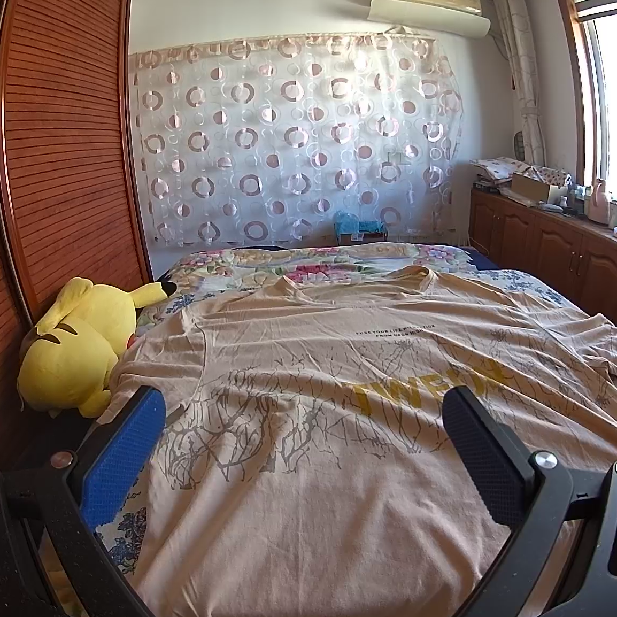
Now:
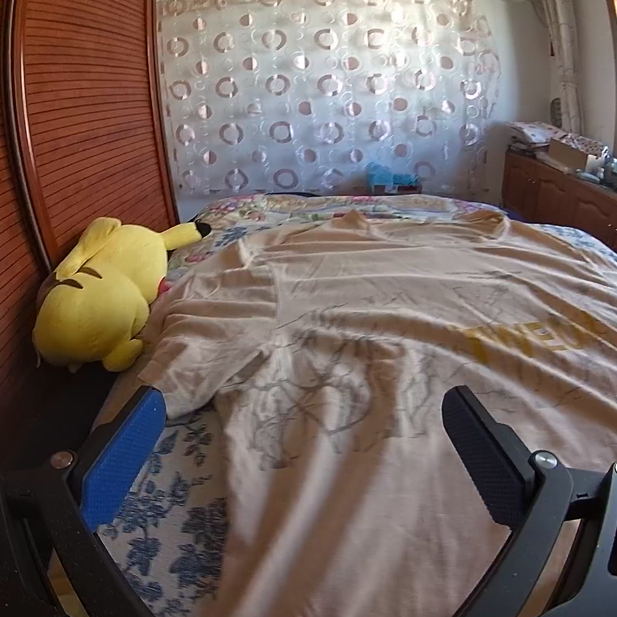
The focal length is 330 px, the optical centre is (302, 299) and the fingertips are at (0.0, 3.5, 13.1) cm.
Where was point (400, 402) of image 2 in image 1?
[279, 446]
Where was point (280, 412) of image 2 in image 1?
[192, 450]
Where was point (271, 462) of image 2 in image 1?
[180, 485]
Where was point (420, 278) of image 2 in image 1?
[328, 340]
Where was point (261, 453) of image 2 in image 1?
[173, 478]
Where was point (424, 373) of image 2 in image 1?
[307, 423]
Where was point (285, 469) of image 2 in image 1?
[190, 490]
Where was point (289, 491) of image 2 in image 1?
[188, 505]
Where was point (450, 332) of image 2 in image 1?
[341, 388]
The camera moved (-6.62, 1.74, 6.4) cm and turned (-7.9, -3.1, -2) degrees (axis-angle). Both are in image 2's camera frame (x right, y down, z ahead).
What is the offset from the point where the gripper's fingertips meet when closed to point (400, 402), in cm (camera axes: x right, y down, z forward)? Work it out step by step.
In image 1: (279, 446)
Lens distortion: too large to triangulate
Estimated depth ~ 18.6 cm
Right of the camera ~ 5.9 cm
Down from the camera ~ 6.2 cm
Offset = (right, down, depth) - fingertips = (5.9, 6.2, 18.6) - (0.0, 3.5, 13.1) = (5.9, 2.7, 5.5) cm
Is that point where the fingertips would close? no
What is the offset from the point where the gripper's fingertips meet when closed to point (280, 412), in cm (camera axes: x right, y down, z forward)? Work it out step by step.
In image 1: (192, 450)
Lens distortion: too large to triangulate
Estimated depth ~ 19.4 cm
Right of the camera ~ -1.3 cm
Down from the camera ~ 7.0 cm
Offset = (right, down, depth) - fingertips = (-1.3, 7.0, 19.4) - (0.0, 3.5, 13.1) = (-1.3, 3.5, 6.3) cm
Is that point where the fingertips would close? no
